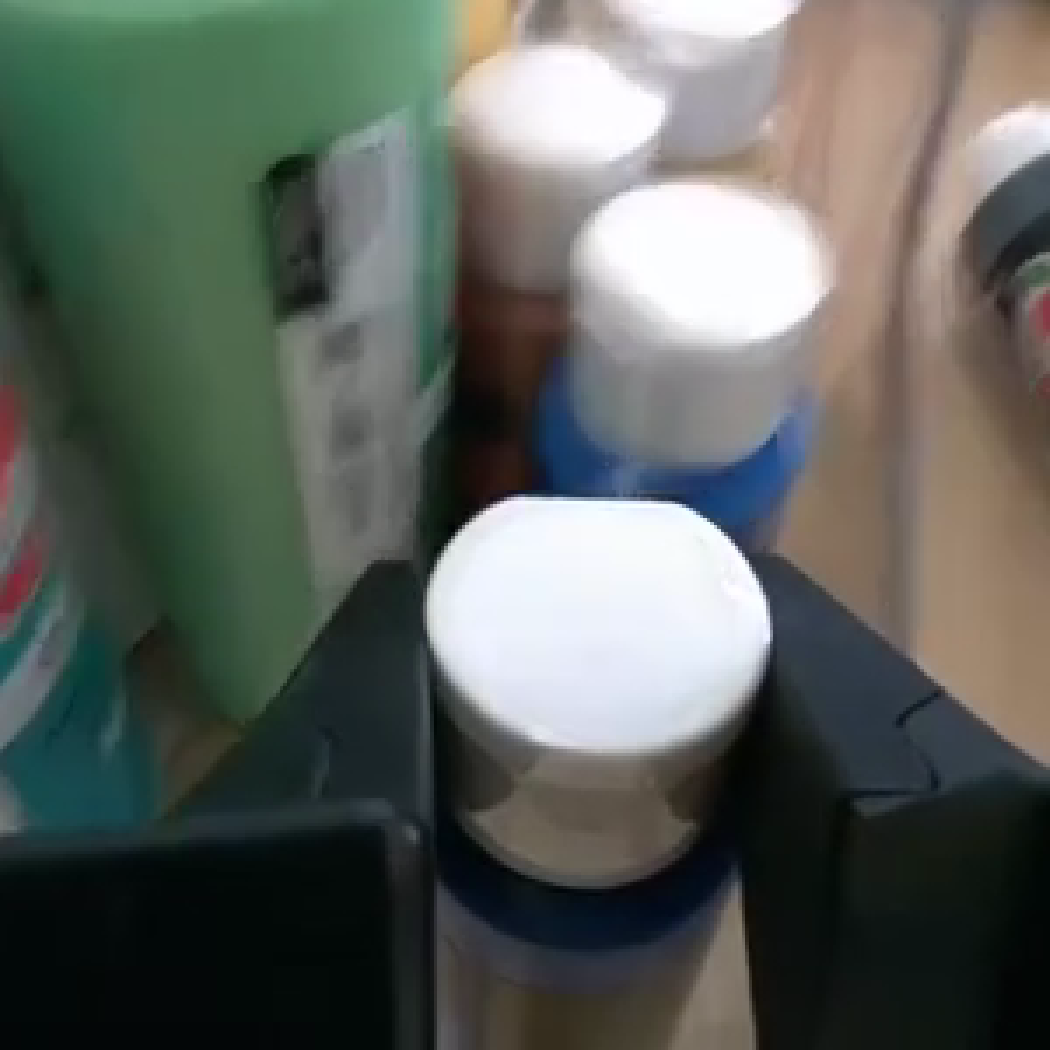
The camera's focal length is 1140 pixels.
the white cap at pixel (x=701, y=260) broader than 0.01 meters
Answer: yes
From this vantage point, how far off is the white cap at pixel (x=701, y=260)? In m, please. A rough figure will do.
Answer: 0.12 meters
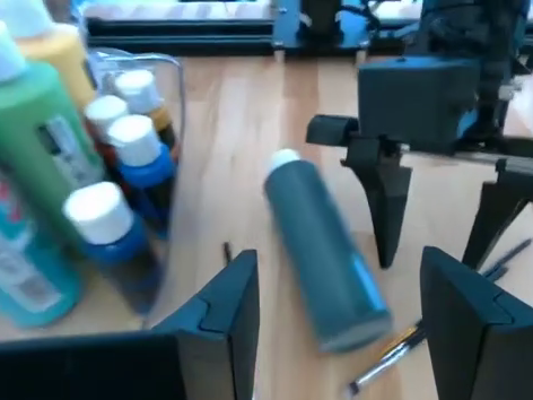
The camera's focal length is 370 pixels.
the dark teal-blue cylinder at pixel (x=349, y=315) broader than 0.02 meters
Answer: yes
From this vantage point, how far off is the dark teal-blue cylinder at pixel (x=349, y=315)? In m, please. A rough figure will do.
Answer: 0.21 meters
